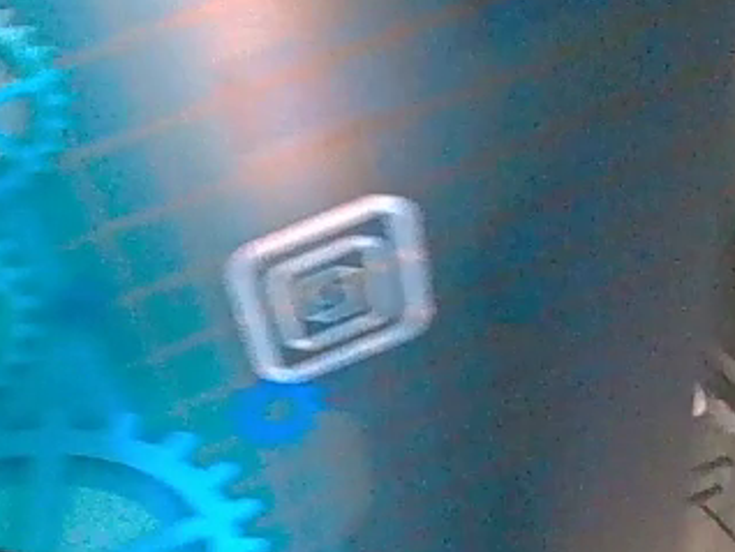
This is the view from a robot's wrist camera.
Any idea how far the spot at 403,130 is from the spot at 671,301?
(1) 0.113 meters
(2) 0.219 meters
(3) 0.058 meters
2
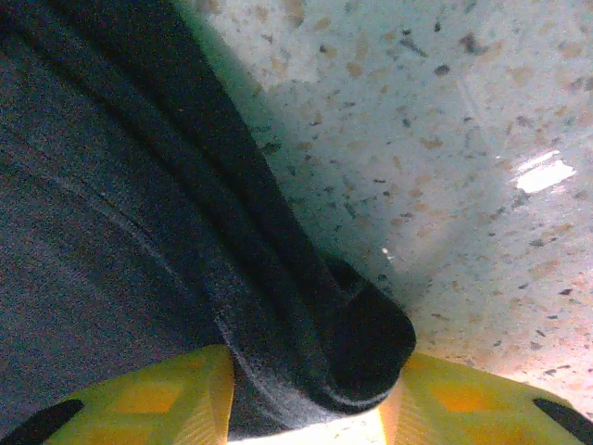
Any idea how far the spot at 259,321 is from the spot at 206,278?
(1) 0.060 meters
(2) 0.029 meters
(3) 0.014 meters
3
